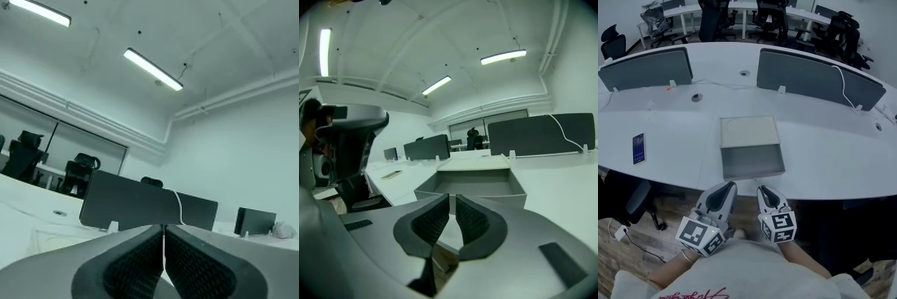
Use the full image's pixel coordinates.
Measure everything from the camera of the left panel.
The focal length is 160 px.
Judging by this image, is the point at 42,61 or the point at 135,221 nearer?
the point at 135,221

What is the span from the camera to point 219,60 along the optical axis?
2.509 metres

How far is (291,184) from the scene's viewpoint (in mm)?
1626

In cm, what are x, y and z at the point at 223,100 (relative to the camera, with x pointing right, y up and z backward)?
(140.1, 93.6, -278.1)

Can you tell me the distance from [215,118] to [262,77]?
4.184 feet

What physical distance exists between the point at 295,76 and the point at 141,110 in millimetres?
3291

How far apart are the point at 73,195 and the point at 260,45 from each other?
150.47 inches

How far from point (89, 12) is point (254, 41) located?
9.059ft

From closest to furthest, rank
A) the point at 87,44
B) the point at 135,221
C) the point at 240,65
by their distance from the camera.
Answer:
the point at 135,221
the point at 240,65
the point at 87,44

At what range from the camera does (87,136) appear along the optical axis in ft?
11.846

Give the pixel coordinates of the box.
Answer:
(69,242)

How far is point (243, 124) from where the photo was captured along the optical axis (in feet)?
8.511

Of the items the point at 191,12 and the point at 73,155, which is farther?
the point at 73,155

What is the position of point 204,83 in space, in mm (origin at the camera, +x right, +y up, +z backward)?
(1184, 1439, -3206)

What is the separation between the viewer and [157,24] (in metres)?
2.222

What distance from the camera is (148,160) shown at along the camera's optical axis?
4.161 meters

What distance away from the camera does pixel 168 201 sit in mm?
767

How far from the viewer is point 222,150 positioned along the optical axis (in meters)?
2.811
